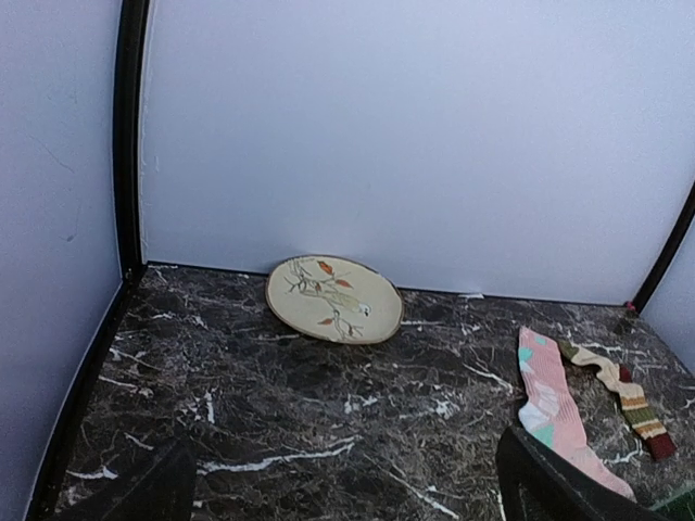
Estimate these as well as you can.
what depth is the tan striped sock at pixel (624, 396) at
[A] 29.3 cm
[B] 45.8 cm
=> [B] 45.8 cm
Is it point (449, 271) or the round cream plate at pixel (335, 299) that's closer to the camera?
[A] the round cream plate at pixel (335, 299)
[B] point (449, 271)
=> [A] the round cream plate at pixel (335, 299)
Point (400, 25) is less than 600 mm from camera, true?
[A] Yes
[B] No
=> [A] Yes
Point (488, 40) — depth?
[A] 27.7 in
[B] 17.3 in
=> [B] 17.3 in
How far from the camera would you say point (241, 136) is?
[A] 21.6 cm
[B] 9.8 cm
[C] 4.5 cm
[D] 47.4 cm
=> [D] 47.4 cm
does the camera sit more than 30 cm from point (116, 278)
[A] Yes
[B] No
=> [A] Yes
